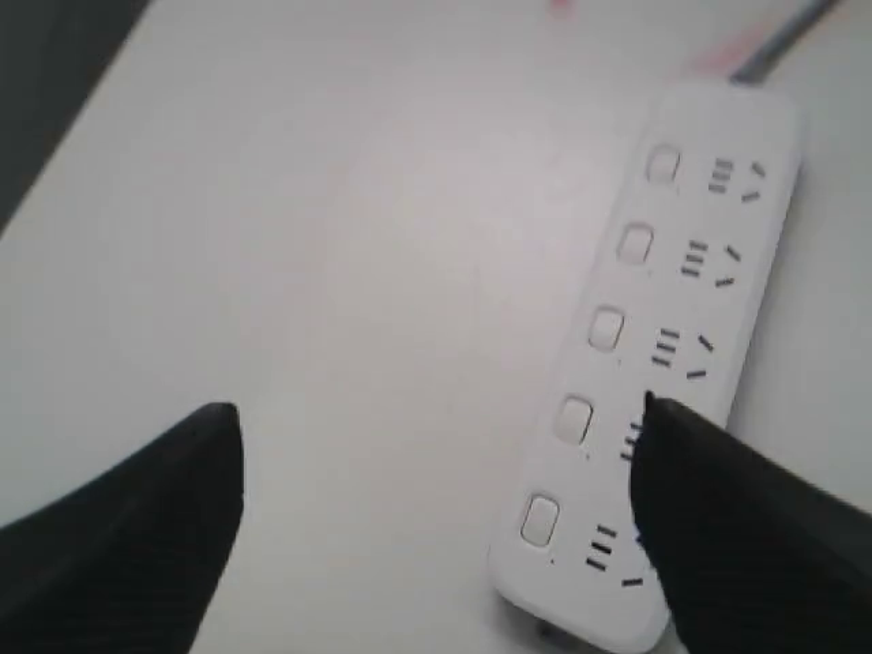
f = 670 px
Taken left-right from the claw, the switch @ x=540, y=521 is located 4 cm right.
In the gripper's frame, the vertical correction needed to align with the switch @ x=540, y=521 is 10 cm down.
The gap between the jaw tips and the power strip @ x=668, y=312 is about 19 cm.
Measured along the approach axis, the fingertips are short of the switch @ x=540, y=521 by 12 cm.
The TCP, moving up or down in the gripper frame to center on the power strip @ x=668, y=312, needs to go 3 cm down.
